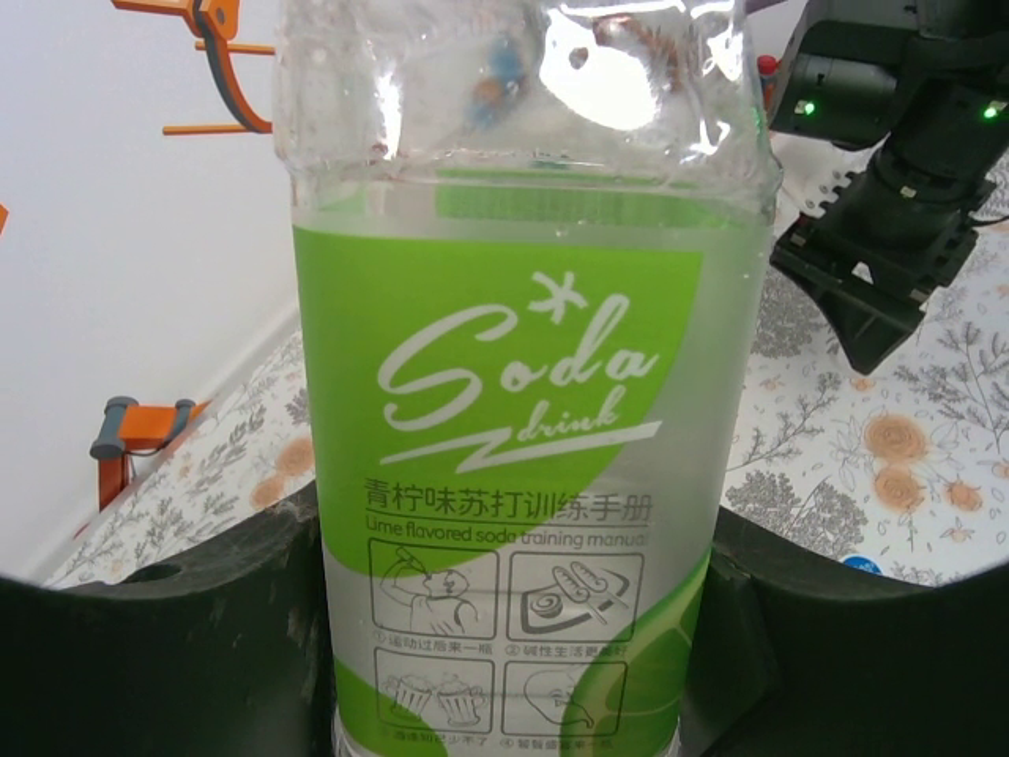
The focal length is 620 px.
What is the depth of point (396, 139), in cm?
6.5
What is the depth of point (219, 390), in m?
0.659
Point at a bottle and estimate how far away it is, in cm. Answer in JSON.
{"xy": [533, 182], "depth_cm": 6.2}
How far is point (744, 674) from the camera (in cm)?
7.1
